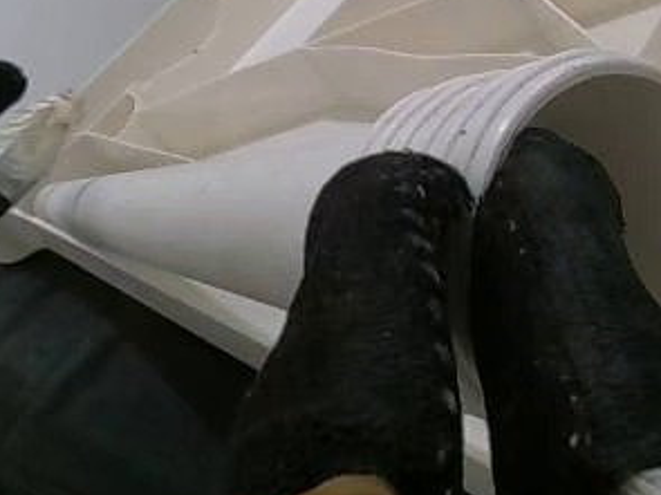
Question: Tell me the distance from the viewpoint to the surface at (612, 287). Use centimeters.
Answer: It's roughly 6.9 cm from the lens.

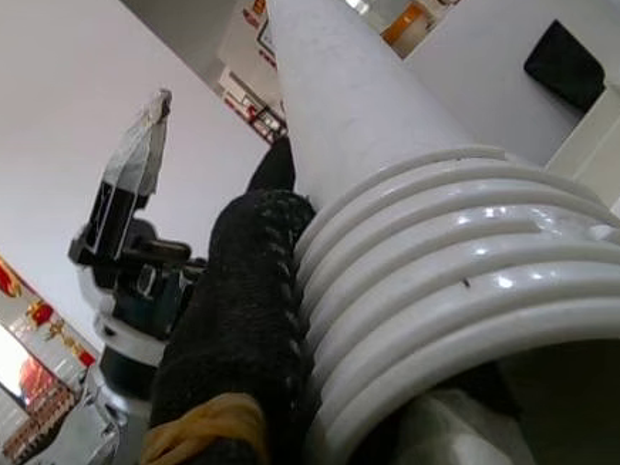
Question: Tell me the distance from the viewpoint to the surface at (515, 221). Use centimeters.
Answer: It's roughly 6.9 cm from the lens.

